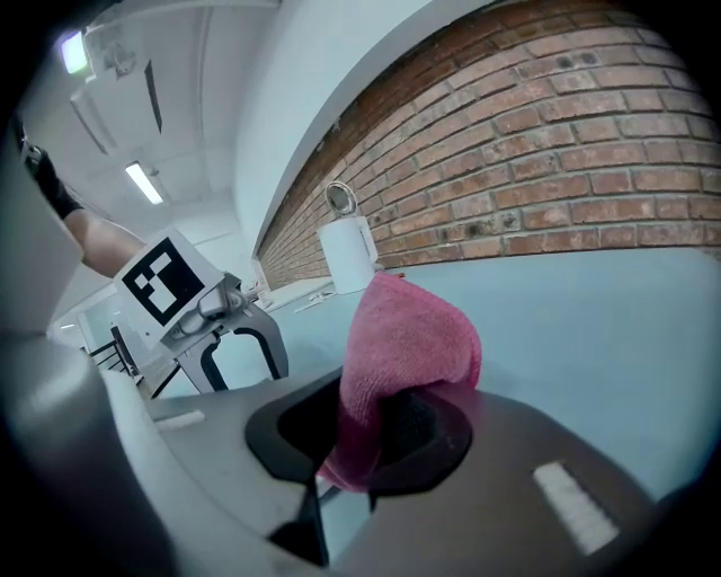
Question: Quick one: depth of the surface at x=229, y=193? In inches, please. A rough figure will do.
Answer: 95 in

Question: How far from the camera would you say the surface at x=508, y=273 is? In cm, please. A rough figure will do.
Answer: 28 cm

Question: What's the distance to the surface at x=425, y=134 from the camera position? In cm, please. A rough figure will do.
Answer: 38 cm

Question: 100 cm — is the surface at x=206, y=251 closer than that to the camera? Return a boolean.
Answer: False

